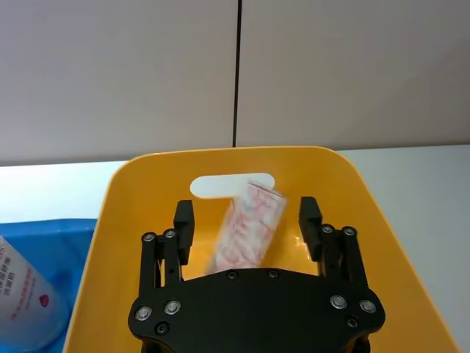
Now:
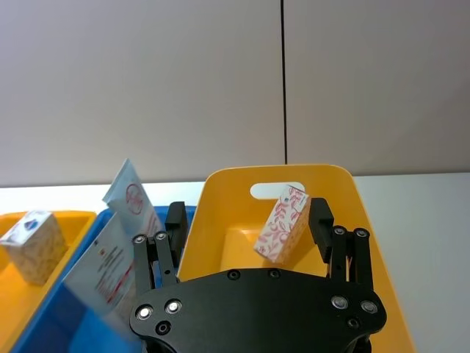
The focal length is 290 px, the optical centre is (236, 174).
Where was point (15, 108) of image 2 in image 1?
out of view
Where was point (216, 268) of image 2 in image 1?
hidden
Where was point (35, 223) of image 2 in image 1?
out of view
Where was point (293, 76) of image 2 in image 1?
out of view
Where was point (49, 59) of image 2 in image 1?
out of view
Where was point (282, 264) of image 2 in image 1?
hidden
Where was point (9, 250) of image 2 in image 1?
out of view
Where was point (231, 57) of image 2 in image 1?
out of view
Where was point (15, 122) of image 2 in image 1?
out of view
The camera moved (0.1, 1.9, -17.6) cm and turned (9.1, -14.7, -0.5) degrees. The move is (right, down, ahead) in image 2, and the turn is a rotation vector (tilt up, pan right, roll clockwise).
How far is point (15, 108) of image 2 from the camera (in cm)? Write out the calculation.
Same point in image 1: out of view, so can't triangulate
Depth by eye ≈ 53.2 cm
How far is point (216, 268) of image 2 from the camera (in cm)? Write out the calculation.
Same point in image 1: hidden, so can't triangulate
Depth by eye ≈ 41.3 cm
